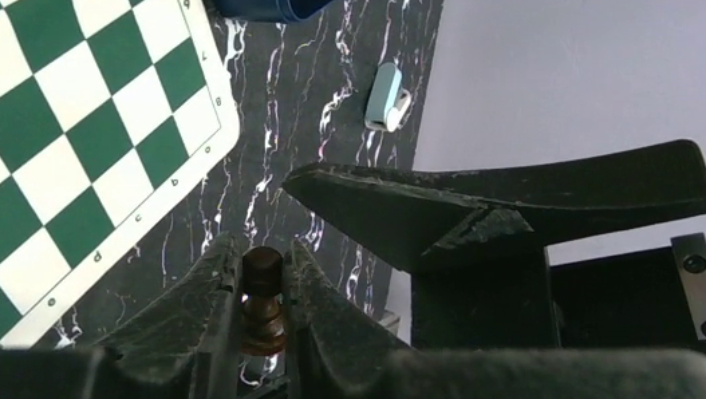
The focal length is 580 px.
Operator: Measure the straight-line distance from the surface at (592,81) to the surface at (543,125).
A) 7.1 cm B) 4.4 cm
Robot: A
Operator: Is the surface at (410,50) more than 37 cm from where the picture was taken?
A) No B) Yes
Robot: B
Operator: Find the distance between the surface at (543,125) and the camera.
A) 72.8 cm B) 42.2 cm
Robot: A
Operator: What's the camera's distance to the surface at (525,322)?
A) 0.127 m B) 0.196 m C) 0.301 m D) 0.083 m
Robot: B
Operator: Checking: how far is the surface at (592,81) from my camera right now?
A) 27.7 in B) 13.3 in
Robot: A
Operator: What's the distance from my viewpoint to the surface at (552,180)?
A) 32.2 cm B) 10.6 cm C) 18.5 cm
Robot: C
